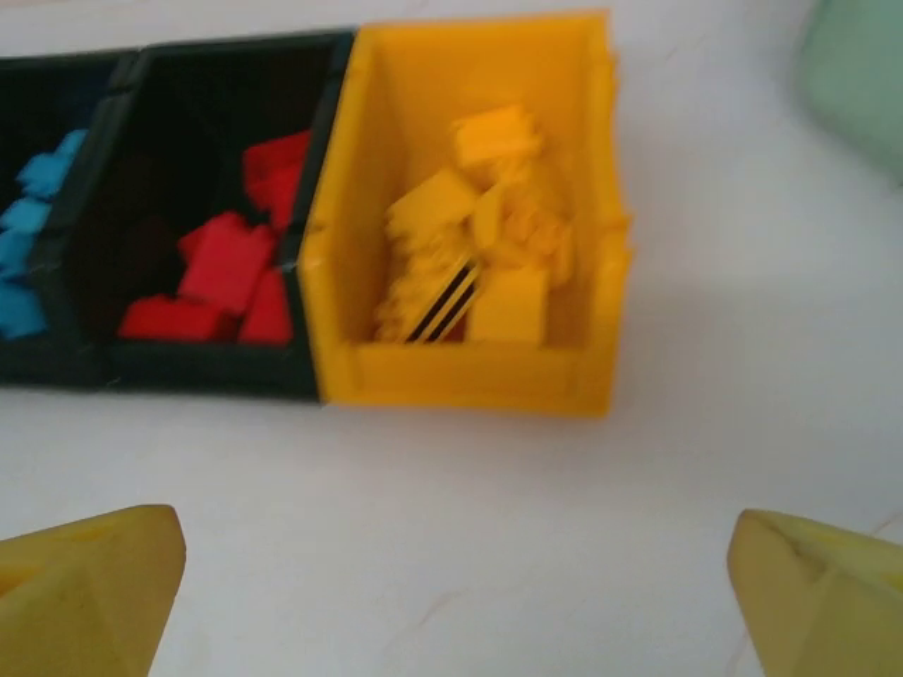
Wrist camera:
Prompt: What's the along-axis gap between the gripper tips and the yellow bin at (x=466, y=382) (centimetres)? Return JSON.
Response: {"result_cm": 12.7}

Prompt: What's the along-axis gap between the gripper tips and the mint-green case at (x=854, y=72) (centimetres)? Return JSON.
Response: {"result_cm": 22.8}

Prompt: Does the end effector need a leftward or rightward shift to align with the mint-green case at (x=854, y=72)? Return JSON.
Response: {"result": "right"}

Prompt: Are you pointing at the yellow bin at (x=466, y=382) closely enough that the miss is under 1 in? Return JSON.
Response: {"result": false}

